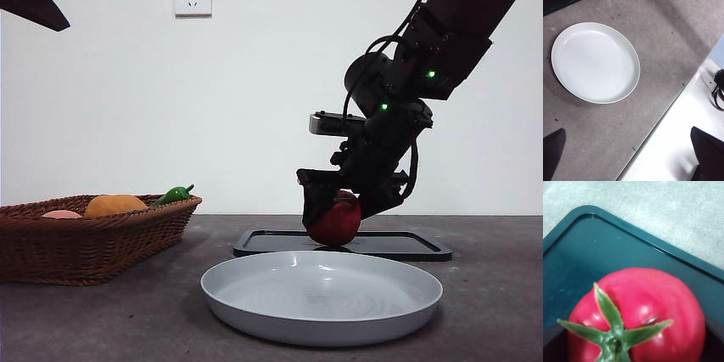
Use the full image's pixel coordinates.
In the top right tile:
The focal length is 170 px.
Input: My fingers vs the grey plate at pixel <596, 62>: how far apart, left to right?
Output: 7.2 cm left
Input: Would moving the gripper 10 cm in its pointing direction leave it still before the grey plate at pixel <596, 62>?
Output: yep
